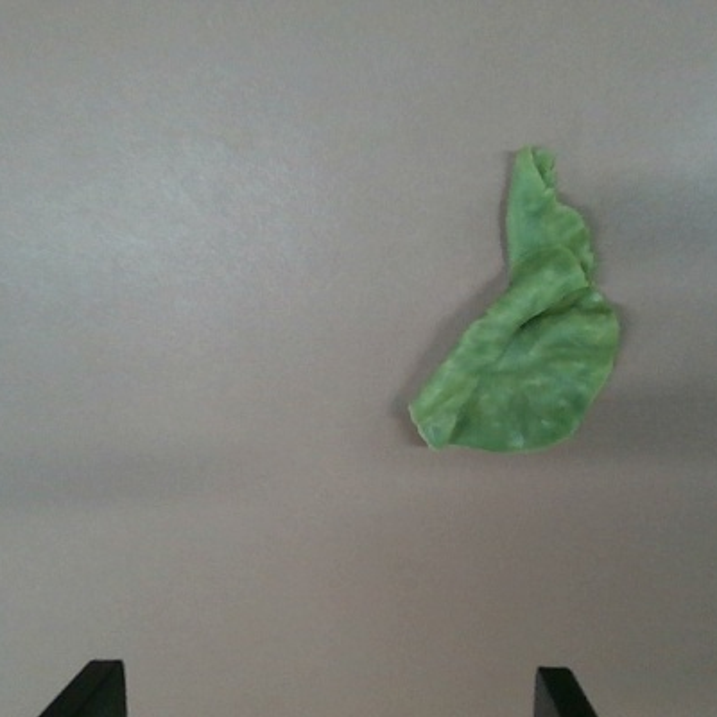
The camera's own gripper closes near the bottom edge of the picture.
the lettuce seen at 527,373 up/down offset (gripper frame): 8 centimetres up
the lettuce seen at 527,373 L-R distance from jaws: 8 centimetres right
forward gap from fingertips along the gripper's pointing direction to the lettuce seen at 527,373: 18 centimetres
